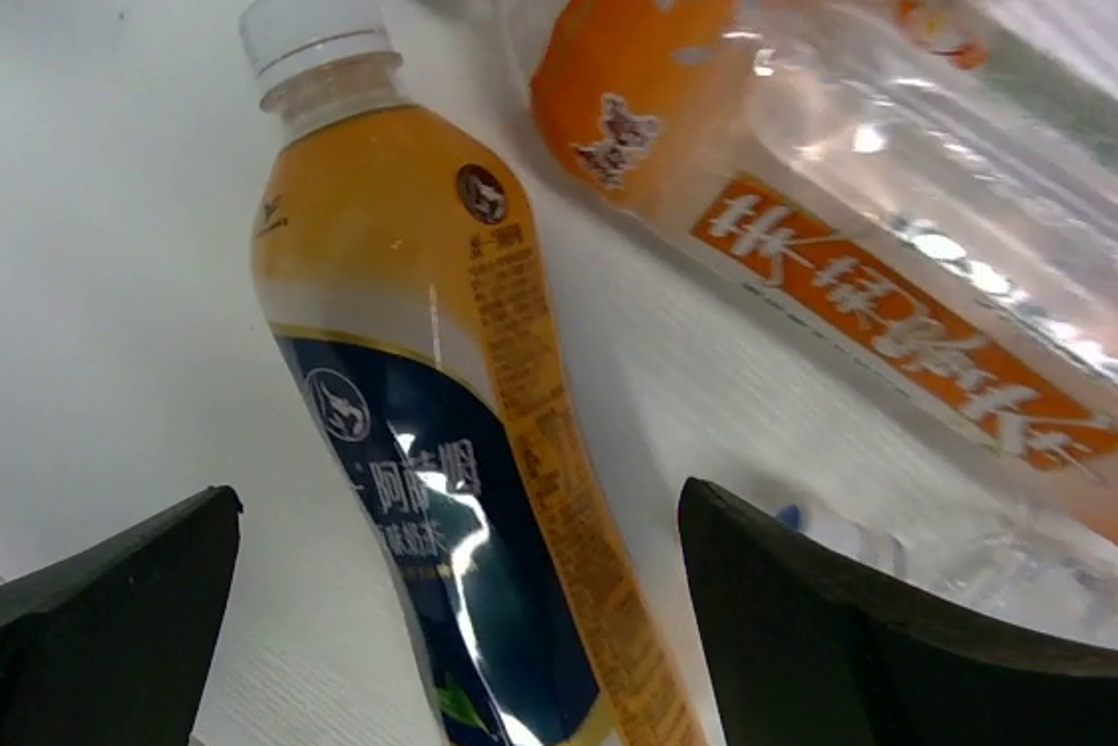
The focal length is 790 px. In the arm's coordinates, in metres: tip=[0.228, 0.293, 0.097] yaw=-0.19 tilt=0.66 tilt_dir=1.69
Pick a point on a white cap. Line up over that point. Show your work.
White cap: pixel (319, 20)
Going straight down, the gripper lands at: (472, 480)
Offset right in the image ≈ -0.033 m
Offset up in the image ≈ 0.090 m
Image right, in the arm's axes = (cos(yaw), sin(yaw)) = (cos(-0.19), sin(-0.19)) = (0.982, -0.189)
Image up, in the arm's axes = (-sin(yaw), cos(yaw)) = (0.189, 0.982)
Move = offset right * image right + offset up * image up = -0.033 * (0.982, -0.189) + 0.090 * (0.189, 0.982) = (-0.015, 0.095) m
Target = tip + move = (0.228, 0.293) + (-0.015, 0.095) = (0.213, 0.388) m
Distance to move = sqrt((-0.015)^2 + 0.095^2) = 0.096 m
Lined up to begin with (within 0.02 m)? 0.096 >= 0.02, so no
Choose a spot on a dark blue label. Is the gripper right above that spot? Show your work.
Dark blue label: pixel (422, 448)
Going straight down, the gripper lands at: (472, 480)
Offset right in the image ≈ -0.010 m
Offset up in the image ≈ 0.006 m
Image right, in the arm's axes = (cos(yaw), sin(yaw)) = (cos(-0.19), sin(-0.19)) = (0.982, -0.189)
Image up, in the arm's axes = (-sin(yaw), cos(yaw)) = (0.189, 0.982)
Move = offset right * image right + offset up * image up = -0.010 * (0.982, -0.189) + 0.006 * (0.189, 0.982) = (-0.009, 0.008) m
Target = tip + move = (0.228, 0.293) + (-0.009, 0.008) = (0.219, 0.301) m
Distance to move = sqrt((-0.009)^2 + 0.008^2) = 0.012 m
Lined up (within 0.02 m)? 0.012 < 0.02, so yes
